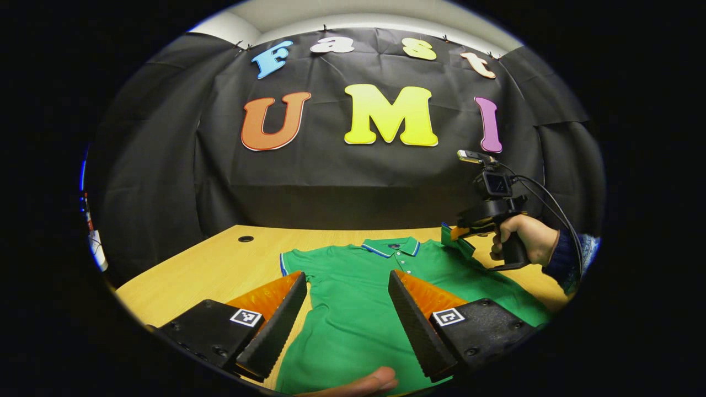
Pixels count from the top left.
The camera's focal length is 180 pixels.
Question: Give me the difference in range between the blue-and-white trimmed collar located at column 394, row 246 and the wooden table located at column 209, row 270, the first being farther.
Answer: 19.5 cm.

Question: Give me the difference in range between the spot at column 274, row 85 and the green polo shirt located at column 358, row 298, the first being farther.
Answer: 31.8 cm.

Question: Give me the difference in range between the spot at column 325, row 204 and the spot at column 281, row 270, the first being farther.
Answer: 27.6 cm.

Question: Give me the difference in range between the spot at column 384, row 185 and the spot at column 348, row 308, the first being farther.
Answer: 35.8 cm.

